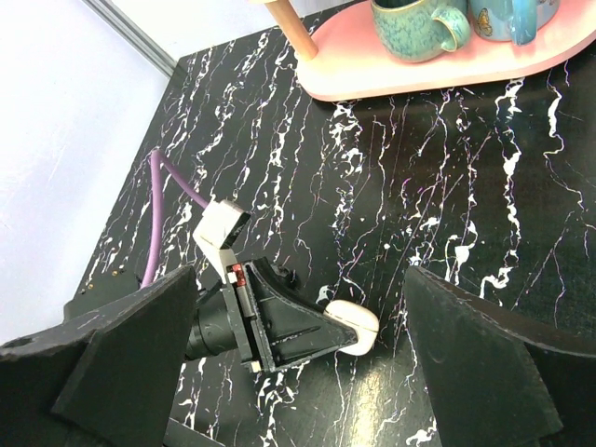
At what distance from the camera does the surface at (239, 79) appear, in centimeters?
70 cm
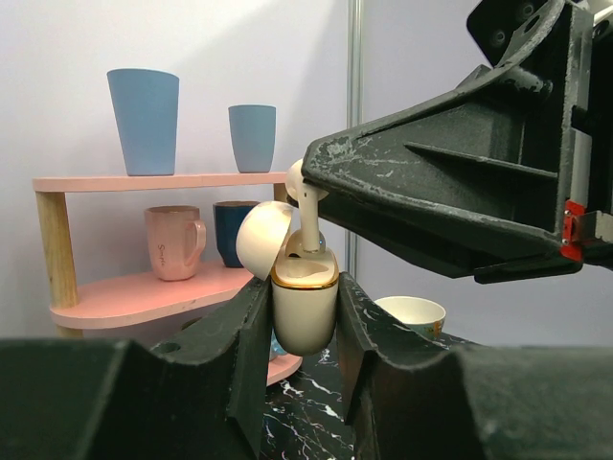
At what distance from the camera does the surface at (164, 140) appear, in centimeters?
49 cm
